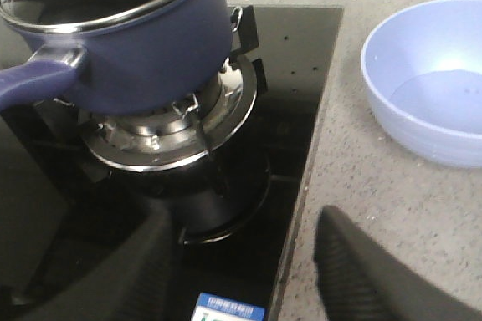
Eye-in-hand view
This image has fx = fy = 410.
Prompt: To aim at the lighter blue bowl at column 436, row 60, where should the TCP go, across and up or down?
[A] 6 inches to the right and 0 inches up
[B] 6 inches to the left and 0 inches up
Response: A

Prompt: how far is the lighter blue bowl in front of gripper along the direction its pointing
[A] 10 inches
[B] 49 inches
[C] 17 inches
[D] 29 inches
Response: A

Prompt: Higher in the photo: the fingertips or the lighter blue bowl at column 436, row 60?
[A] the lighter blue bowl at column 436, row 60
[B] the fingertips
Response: A

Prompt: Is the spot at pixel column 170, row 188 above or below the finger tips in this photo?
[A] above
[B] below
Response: A

